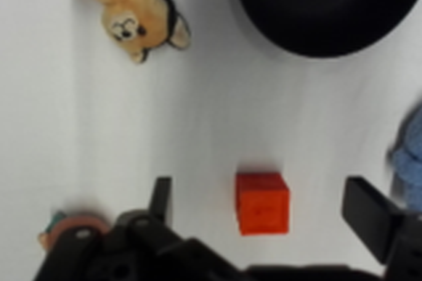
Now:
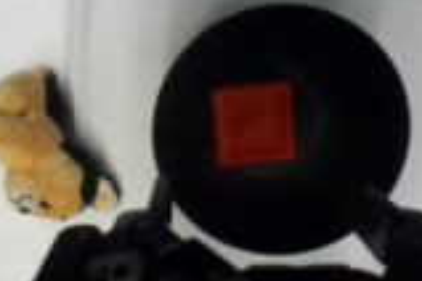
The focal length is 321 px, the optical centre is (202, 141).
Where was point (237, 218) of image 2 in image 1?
[292, 38]
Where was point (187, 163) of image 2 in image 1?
out of view
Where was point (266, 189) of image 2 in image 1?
[310, 23]
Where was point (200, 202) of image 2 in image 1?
[264, 24]
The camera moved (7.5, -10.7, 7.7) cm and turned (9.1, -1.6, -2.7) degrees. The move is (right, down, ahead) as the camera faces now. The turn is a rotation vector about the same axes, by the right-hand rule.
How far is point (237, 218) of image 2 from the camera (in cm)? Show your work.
In image 1: (292, 38)
Lens distortion: small
Without the rotation = (292, 38) rotated by (-9.1, 1.6, 2.7) degrees = (302, 96)
Shift in y = 96 - 218 = -122 px
Pixels from centre = 96 - 141 = -45 px
Depth = (focal length * move down - pixels from centre * move ahead) / shift = (321 * (-10.7) - (-45) * 7.7) / (-122) = (-3434.7 - (-346.5)) / (-122) = -3088.2 / (-122) = 25.3 cm
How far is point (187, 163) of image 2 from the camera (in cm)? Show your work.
In image 1: out of view, so can't triangulate
Depth: about 25.9 cm
